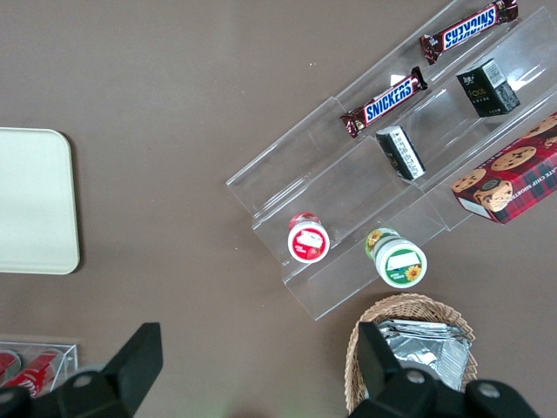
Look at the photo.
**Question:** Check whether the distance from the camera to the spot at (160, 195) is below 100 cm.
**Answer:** yes

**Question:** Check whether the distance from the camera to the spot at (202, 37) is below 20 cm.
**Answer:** no

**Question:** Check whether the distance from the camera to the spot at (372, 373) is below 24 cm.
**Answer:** yes

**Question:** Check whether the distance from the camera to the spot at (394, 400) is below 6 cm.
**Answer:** no

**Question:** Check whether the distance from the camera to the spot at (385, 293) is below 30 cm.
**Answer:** no

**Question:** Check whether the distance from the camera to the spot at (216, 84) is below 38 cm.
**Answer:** no

